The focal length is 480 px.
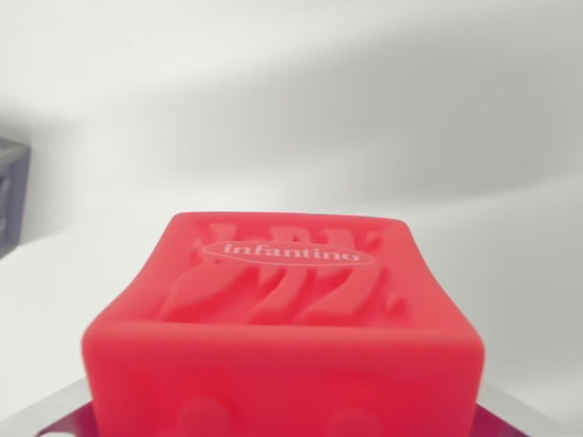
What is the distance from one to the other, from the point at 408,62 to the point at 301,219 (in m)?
0.145

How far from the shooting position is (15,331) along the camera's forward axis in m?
0.264

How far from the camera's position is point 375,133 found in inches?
9.00

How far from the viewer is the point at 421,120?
0.226 metres

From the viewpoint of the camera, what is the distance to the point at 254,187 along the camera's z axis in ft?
0.779

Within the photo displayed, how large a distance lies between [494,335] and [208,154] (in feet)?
0.590

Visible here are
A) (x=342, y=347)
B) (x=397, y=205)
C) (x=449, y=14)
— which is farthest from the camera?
(x=397, y=205)

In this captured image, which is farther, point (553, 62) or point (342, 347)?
point (553, 62)

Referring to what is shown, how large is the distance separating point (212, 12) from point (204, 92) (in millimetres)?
35

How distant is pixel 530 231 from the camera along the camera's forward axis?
24.2 centimetres

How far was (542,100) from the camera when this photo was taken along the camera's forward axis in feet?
0.731

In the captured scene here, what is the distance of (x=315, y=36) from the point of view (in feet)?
0.710

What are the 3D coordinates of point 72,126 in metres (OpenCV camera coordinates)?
(-0.104, -0.044, 0.230)

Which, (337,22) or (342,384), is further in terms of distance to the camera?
(337,22)

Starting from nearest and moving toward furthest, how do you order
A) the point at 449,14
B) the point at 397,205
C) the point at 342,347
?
1. the point at 342,347
2. the point at 449,14
3. the point at 397,205

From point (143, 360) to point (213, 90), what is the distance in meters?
0.177

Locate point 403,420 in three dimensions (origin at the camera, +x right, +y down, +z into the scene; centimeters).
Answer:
(1.7, 3.0, 7.2)

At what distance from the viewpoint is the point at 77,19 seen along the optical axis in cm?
21.6

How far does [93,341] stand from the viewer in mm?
67

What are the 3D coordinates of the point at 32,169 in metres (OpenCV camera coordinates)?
(-0.127, -0.024, 0.237)

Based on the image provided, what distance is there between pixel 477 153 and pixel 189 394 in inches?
7.89

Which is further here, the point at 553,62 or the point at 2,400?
the point at 2,400

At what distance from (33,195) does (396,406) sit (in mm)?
226
